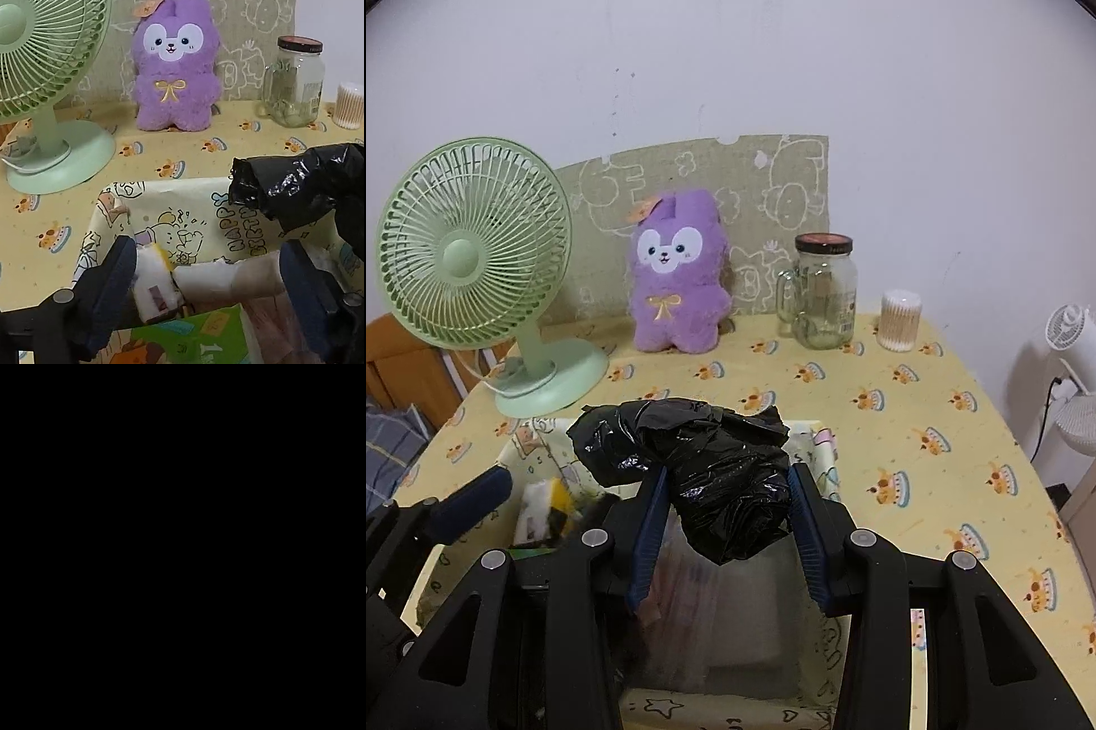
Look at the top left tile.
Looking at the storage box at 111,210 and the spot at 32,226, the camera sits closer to the storage box at 111,210.
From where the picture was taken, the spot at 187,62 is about 0.385 m away.
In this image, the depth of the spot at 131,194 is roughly 0.180 m.
